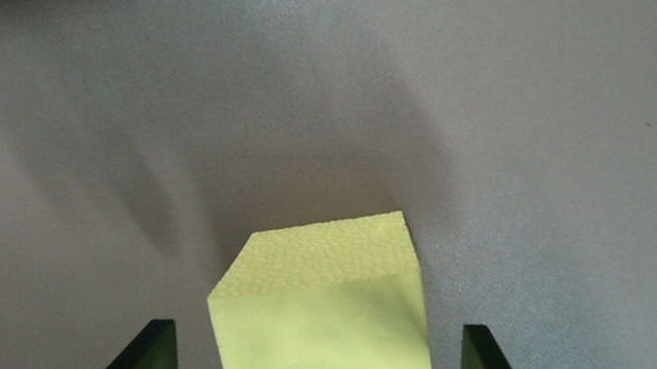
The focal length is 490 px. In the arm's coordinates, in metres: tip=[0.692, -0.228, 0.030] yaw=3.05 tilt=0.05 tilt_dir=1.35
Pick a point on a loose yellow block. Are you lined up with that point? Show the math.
Loose yellow block: at (322, 342)
Where the gripper would land: (320, 348)
Offset right in the image ≈ 0.003 m
Offset up in the image ≈ 0.017 m
Image right, in the arm's axes = (cos(yaw), sin(yaw)) = (cos(3.05), sin(3.05)) = (-0.996, 0.091)
Image up, in the arm's axes = (-sin(yaw), cos(yaw)) = (-0.091, -0.996)
Move = offset right * image right + offset up * image up = 0.003 * (-0.996, 0.091) + 0.017 * (-0.091, -0.996) = (-0.005, -0.017) m
New position = tip + move = (0.692, -0.228) + (-0.005, -0.017) = (0.687, -0.245) m
Distance to move = sqrt((-0.005)^2 + (-0.017)^2) = 0.018 m
Lined up (within 0.02 m)? 0.018 < 0.02, so yes
